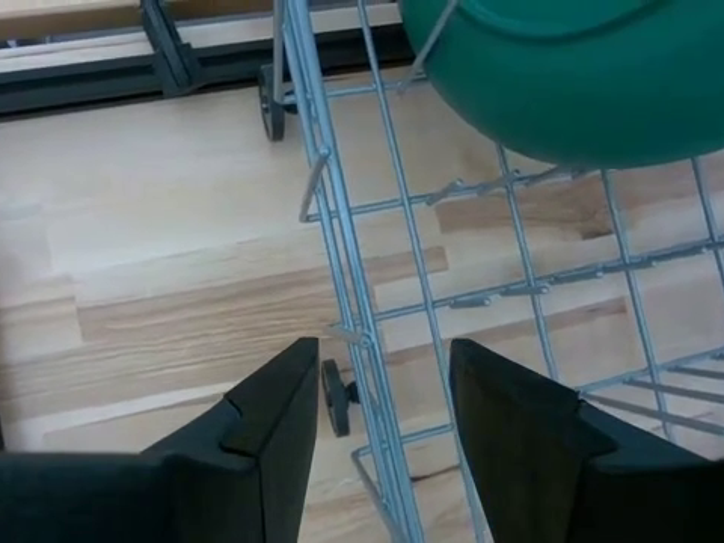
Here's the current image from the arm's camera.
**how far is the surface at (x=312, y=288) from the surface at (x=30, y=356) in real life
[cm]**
about 16.5 centimeters

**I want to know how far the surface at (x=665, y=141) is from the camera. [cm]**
about 17.5 centimeters

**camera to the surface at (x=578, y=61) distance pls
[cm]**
about 16.6 centimeters

